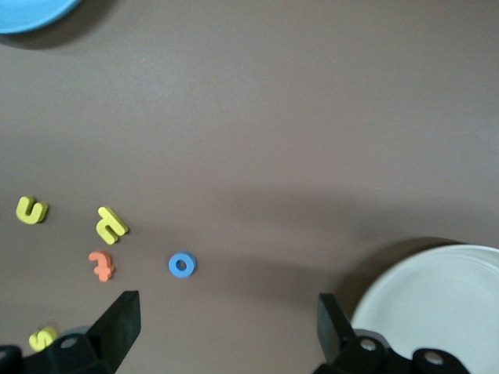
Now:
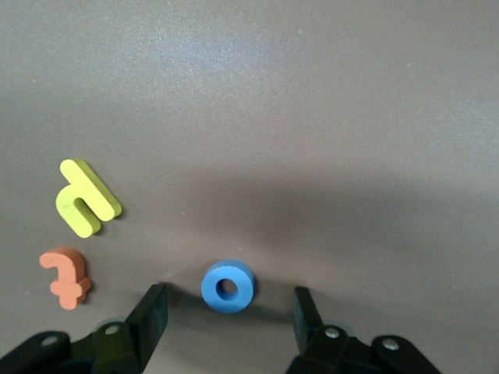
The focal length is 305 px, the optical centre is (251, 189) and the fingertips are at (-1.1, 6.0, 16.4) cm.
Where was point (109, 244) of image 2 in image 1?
[122, 247]
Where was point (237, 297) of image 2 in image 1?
[186, 269]
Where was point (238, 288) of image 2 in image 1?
[186, 264]
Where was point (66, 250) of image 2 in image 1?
[101, 251]
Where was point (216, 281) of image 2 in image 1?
[176, 262]
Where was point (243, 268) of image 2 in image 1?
[188, 254]
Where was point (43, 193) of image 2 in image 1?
[89, 223]
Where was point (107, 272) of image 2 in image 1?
[122, 261]
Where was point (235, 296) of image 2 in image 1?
[185, 268]
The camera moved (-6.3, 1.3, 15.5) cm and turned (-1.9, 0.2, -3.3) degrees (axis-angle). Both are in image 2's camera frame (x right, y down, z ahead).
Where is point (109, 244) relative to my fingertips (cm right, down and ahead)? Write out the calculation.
In image 1: (122, 247)
Lens distortion: small
With the camera's turn undone = (122, 247) rotated by (1.9, -0.2, 3.3) degrees = (119, 229)
Shift in y = 229 - 244 = -15 px
Pixels from centre = 229 - 189 = 40 px
Depth = (focal length · move down - pixels from centre · move ahead) / shift = (305 · 1.3 - 40 · 15.5) / (-15) = (396.5 - 620) / (-15) = -223.5 / (-15) = 14.9 cm
Right of the camera = (x - centre x) · depth / focal length = (109 - 251) · 14.9 / 305 = -6.9 cm
Down from the camera = (y - centre y) · depth / focal length = (244 - 189) · 14.9 / 305 = 2.7 cm
Offset = (right, down, depth) - fingertips = (-6.9, 2.7, 14.9) - (-1.1, 6.0, 16.4) = (-5.8, -3.3, -1.5) cm
If I closed now, would that point be between the fingertips? no
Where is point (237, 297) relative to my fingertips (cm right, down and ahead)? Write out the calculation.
In image 1: (186, 269)
Lens distortion: small
With the camera's turn undone = (186, 269) rotated by (1.9, -0.2, 3.3) degrees = (181, 254)
Shift in x = 181 - 237 = -56 px
Pixels from centre = 181 - 251 = -70 px
Depth = (focal length · move right - pixels from centre · move ahead) / shift = (305 · (-6.3) - (-70) · 15.5) / (-56) = (-1921.5 - (-1085)) / (-56) = -836.5 / (-56) = 14.9 cm
Right of the camera = (x - centre x) · depth / focal length = (237 - 251) · 14.9 / 305 = -0.7 cm
Down from the camera = (y - centre y) · depth / focal length = (297 - 189) · 14.9 / 305 = 5.3 cm
Offset = (right, down, depth) - fingertips = (-0.7, 5.3, 14.9) - (-1.1, 6.0, 16.4) = (0.4, -0.7, -1.5) cm
If I closed now, would that point be between the fingertips? yes
